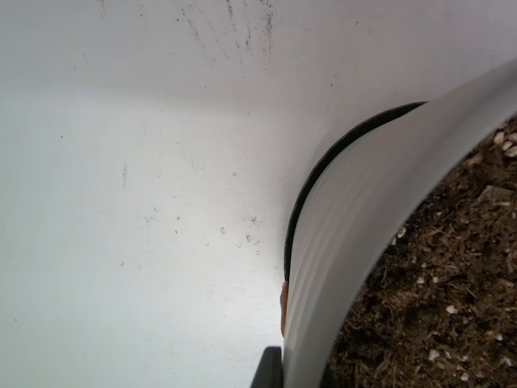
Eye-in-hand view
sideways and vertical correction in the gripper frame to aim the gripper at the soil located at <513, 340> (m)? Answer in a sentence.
Go 0.098 m to the right and 0.022 m down.
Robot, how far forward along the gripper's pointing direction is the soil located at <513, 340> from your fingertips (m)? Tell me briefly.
Around 0.024 m forward.
